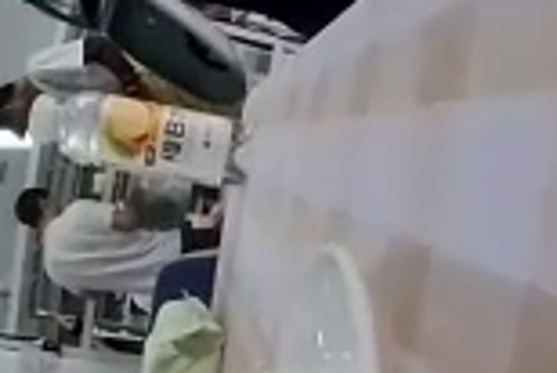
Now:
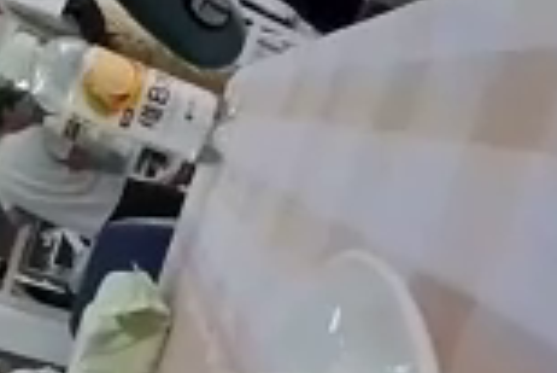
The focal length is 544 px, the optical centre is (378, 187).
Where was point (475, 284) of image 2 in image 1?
[431, 233]
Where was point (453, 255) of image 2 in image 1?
[414, 212]
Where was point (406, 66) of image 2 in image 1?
[366, 51]
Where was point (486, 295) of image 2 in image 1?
[439, 241]
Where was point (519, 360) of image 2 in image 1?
[467, 294]
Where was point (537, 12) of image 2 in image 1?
out of view
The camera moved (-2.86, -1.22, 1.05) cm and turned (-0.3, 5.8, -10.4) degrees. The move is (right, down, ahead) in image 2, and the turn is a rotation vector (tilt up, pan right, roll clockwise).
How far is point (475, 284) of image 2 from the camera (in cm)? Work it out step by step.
Match in image 1: (431, 233)
Lens distortion: small
With the camera's turn undone = (431, 233) rotated by (0.3, -5.8, 10.4) degrees = (367, 234)
Disparity in x = 367 − 475 = -108 px
Pixels from centre = 367 − 378 = -11 px
Depth = (focal length × move right − pixels from centre × move ahead) ÷ disparity = (544 × (-2.86) − (-11) × 1.05) ÷ (-108) = (-1555.84 − (-11.55)) ÷ (-108) = -1544.29 ÷ (-108) = 14.3 cm
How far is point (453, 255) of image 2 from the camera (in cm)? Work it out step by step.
Match in image 1: (414, 212)
Lens distortion: small
With the camera's turn undone = (414, 212) rotated by (0.3, -5.8, 10.4) degrees = (354, 210)
Disparity in x = 354 − 453 = -99 px
Pixels from centre = 354 − 378 = -24 px
Depth = (focal length × move right − pixels from centre × move ahead) ÷ disparity = (544 × (-2.86) − (-24) × 1.05) ÷ (-99) = (-1555.84 − (-25.2)) ÷ (-99) = -1530.64 ÷ (-99) = 15.5 cm
